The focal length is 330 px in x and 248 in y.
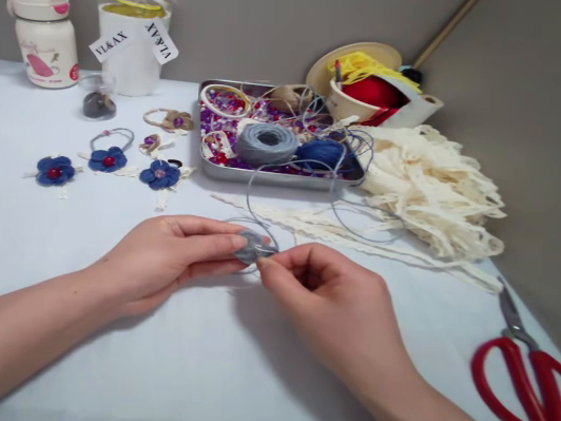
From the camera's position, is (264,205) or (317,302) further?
(264,205)

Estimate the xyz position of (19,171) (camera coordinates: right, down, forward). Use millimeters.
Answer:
(-288, -51, 302)

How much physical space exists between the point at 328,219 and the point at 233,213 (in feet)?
0.348

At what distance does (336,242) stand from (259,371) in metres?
0.180

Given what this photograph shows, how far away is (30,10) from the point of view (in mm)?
297

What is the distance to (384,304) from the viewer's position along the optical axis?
0.259m

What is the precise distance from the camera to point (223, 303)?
0.314 m

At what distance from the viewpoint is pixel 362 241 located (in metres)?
0.421

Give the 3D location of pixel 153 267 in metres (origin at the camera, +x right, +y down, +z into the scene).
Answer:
(-0.087, 0.054, 0.226)

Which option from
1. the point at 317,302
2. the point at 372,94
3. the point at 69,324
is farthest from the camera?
the point at 372,94

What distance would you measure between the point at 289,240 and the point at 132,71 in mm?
391

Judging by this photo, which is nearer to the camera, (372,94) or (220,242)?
(220,242)

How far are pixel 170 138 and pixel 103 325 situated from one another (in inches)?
11.83

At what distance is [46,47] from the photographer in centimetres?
34.6

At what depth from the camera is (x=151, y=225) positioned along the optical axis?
0.254 metres

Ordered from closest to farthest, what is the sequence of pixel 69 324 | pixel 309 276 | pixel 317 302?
pixel 69 324 → pixel 317 302 → pixel 309 276

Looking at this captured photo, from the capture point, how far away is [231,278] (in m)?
0.326

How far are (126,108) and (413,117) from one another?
0.395 meters

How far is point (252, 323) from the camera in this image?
306 millimetres

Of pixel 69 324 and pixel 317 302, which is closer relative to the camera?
pixel 69 324

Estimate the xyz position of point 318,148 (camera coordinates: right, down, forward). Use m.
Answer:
(0.044, -0.099, 0.419)

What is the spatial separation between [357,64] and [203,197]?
38.4 centimetres

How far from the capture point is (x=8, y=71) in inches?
15.68
